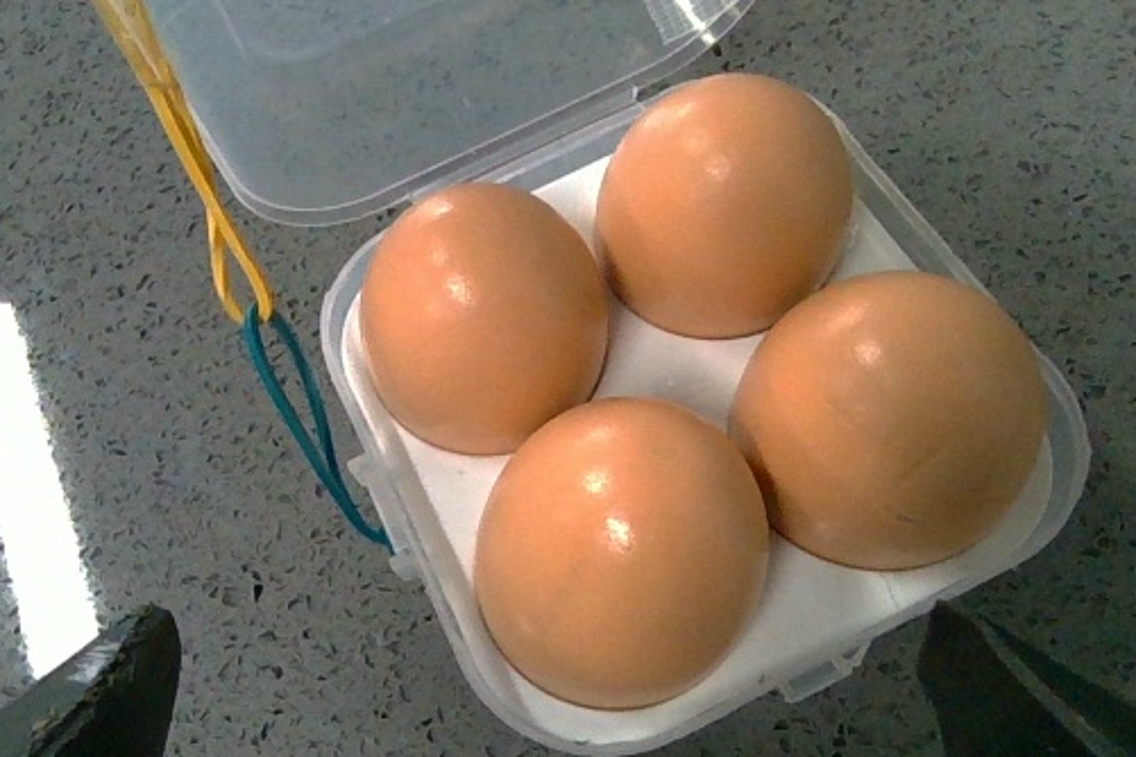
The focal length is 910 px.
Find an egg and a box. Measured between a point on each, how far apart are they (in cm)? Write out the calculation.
Egg: at (622, 549), depth ≈ 11.8 cm
Box: at (828, 624), depth ≈ 13.4 cm
Offset across the image ≈ 3.6 cm
Depth offset = 13.4 - 11.8 = 1.6 cm
Straight-line distance = √(offset across the image² + depth offset²) = √(3.6² + 1.6²) = 3.9 cm
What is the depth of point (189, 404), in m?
0.206
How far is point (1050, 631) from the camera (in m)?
0.158
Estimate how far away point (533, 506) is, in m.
0.125
